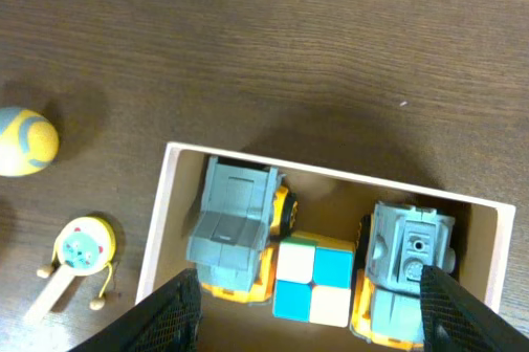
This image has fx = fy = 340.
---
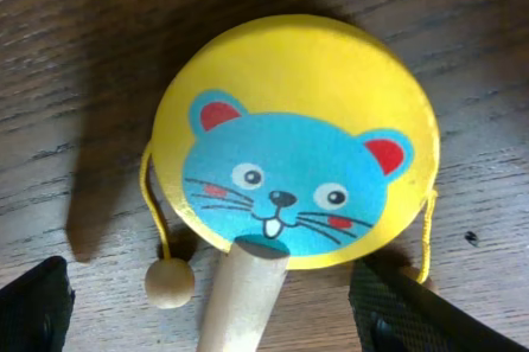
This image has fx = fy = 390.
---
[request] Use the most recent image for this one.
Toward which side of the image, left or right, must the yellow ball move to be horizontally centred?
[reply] Right
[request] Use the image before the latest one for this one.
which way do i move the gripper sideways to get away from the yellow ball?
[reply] Right
